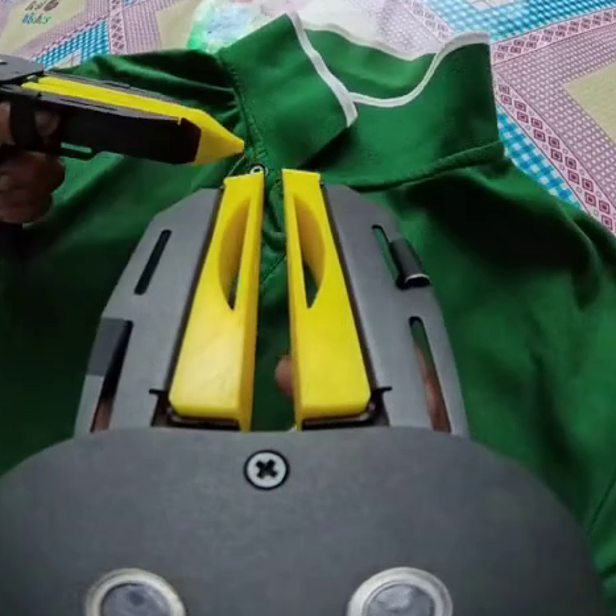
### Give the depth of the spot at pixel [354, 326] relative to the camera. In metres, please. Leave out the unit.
0.079

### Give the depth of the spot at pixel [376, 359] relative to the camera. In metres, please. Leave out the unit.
0.074

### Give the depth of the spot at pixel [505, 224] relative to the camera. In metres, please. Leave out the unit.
0.163

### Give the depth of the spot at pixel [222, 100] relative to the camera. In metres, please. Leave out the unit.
0.208

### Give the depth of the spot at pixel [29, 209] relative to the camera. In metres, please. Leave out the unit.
0.156

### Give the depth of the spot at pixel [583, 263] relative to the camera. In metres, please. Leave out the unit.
0.156

